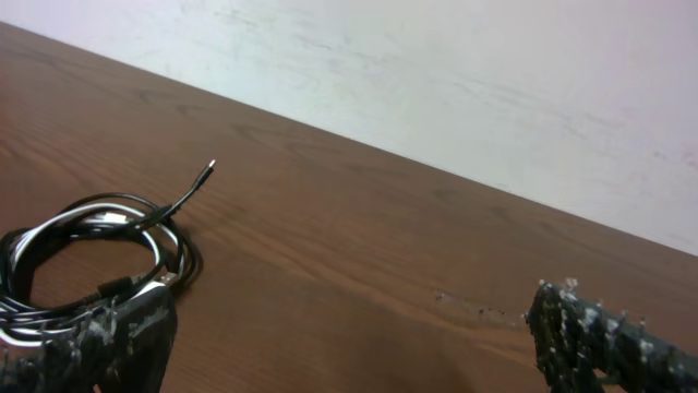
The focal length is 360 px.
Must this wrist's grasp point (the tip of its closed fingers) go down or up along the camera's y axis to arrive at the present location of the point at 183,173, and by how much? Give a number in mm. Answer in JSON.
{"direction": "up", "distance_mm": 61}

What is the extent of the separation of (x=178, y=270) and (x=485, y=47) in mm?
489

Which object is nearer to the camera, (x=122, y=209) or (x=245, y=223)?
(x=122, y=209)

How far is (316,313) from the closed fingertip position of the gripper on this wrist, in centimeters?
21.6

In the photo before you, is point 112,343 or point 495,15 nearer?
point 112,343

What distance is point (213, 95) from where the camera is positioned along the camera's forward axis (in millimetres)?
656

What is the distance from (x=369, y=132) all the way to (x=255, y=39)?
25.0 centimetres

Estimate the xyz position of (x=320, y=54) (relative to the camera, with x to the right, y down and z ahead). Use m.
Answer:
(-0.042, -0.232, 0.582)

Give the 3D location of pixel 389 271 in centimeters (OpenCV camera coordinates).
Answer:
(4.5, 7.8, 36.2)

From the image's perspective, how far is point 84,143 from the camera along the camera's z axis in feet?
1.420

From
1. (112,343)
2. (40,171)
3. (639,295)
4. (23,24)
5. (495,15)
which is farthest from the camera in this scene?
(23,24)

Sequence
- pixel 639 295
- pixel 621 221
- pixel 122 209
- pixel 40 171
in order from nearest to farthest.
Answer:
pixel 122 209 < pixel 40 171 < pixel 639 295 < pixel 621 221

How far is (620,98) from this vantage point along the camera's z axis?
0.490m

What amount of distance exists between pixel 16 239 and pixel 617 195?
734 millimetres

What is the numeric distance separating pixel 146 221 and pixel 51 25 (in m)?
0.687

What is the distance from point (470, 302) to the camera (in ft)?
1.145

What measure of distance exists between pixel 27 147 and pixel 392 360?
0.458m

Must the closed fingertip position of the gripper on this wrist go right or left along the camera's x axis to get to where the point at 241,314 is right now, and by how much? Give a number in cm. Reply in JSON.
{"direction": "left", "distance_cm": 8.3}

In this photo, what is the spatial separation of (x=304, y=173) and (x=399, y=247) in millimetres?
175

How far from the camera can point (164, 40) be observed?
0.652 meters

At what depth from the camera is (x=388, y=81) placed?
1.872 feet

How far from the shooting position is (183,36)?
0.637 meters

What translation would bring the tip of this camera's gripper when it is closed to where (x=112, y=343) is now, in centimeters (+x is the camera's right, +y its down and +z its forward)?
(-4.6, -0.5, -2.5)

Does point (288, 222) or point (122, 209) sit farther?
point (288, 222)

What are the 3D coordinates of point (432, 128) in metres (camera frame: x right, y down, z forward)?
(0.143, -0.110, 0.583)

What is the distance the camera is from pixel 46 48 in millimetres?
673

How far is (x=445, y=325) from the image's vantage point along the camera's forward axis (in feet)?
1.042
